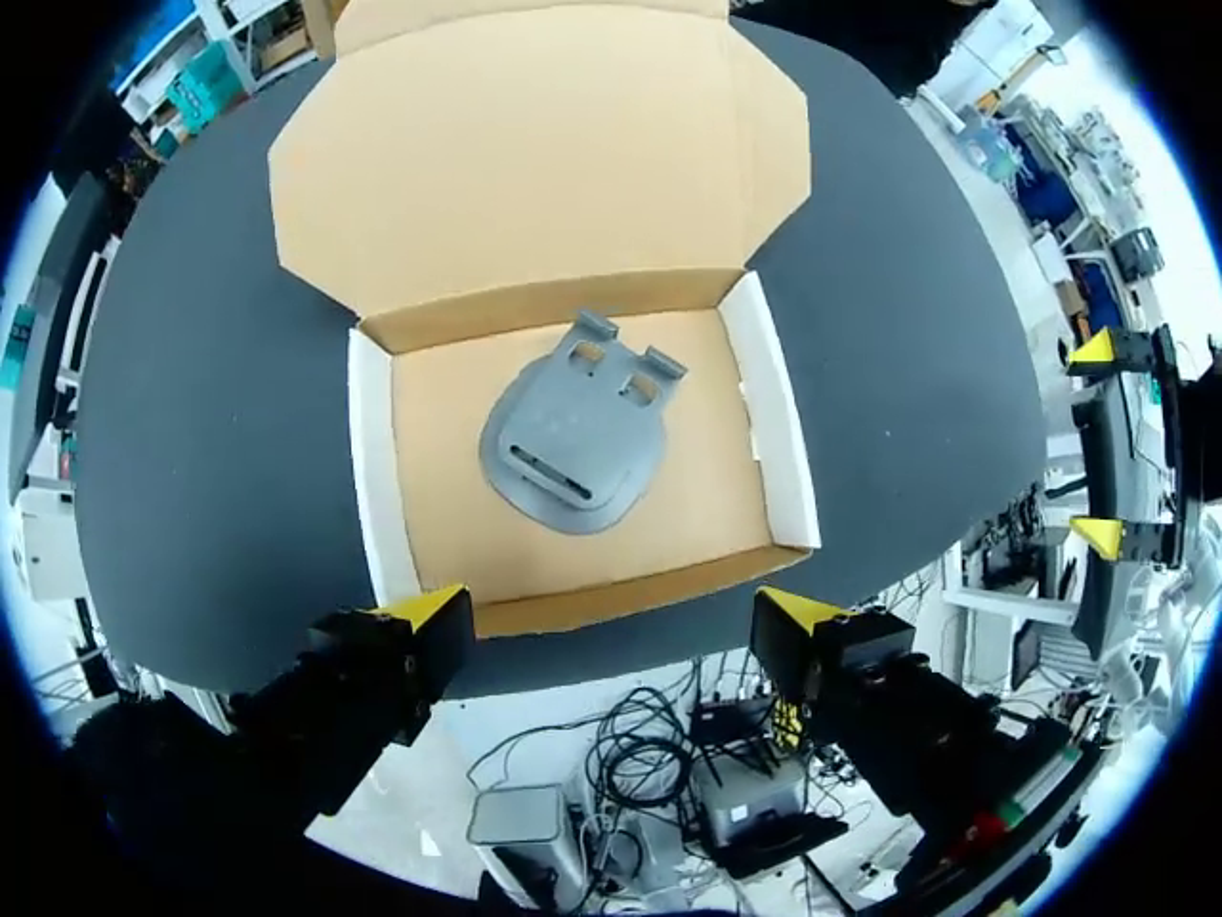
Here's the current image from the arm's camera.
<question>What would you say the width of the grey metal phone stand is? Give it in mm. Roughly is fine.</question>
<answer>83 mm</answer>
<question>Any idea how far the grey metal phone stand near [573, 438] is from the cardboard box near [772, 442]? Give it in mm. Roughly is fine.</question>
<answer>95 mm</answer>
<question>Depth of the cardboard box from the viewer? Give it in mm. Roughly is fine.</question>
<answer>185 mm</answer>
